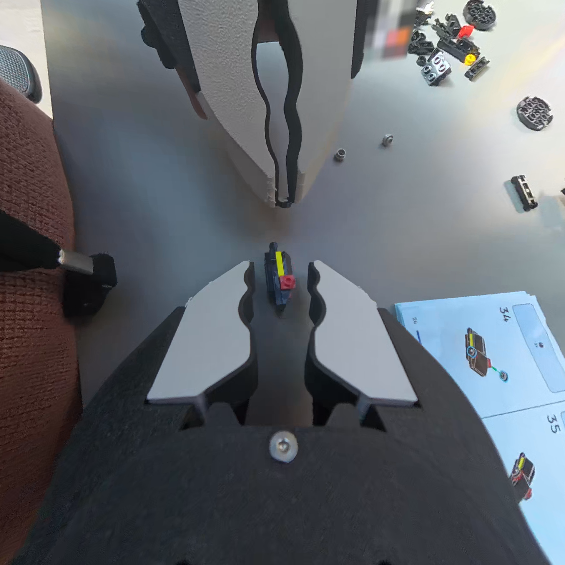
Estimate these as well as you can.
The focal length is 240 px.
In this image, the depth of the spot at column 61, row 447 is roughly 11.7 centimeters.
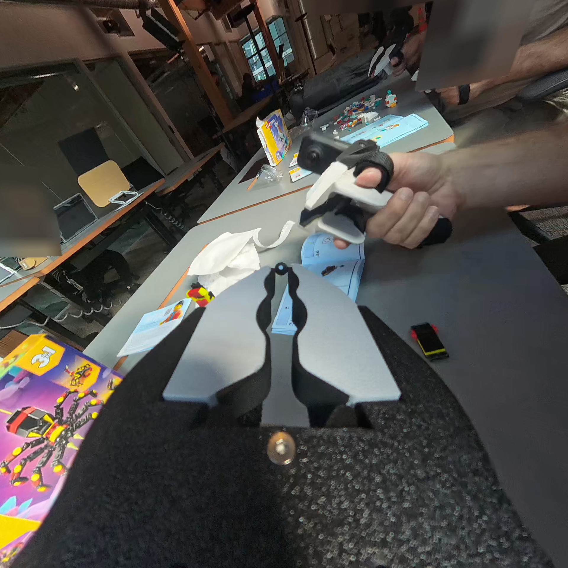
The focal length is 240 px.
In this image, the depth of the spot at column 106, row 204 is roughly 183.2 centimeters.
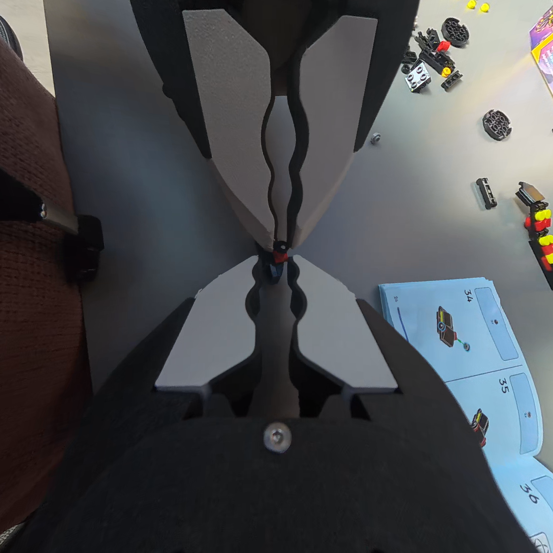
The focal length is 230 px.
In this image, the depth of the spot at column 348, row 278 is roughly 17.0 centimeters.
